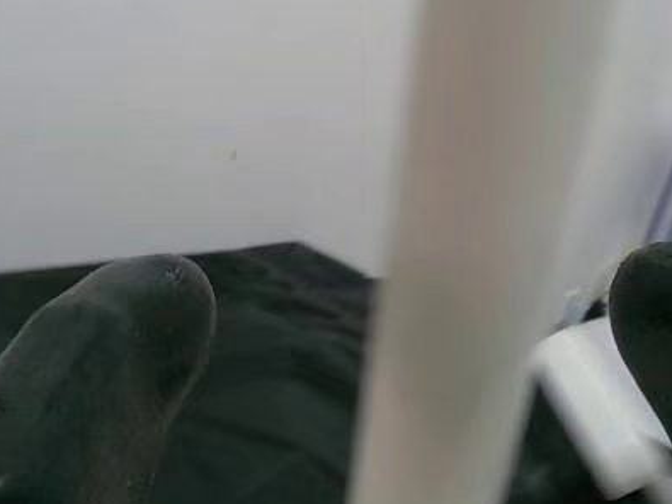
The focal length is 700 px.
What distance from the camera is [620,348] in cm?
9.9

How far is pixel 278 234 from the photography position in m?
0.838

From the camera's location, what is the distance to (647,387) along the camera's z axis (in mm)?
93

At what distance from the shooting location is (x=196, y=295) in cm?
9.6

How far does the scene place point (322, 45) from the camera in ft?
2.564

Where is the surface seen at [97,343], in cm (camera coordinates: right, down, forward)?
(-2.4, 0.9, 7.1)

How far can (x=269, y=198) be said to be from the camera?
814mm

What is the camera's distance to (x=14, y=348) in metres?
0.071

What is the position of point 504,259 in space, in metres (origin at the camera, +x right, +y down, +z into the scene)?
(0.026, 0.001, 0.107)

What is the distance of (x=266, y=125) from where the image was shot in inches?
30.65

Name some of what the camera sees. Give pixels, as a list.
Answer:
- leg (484, 247)
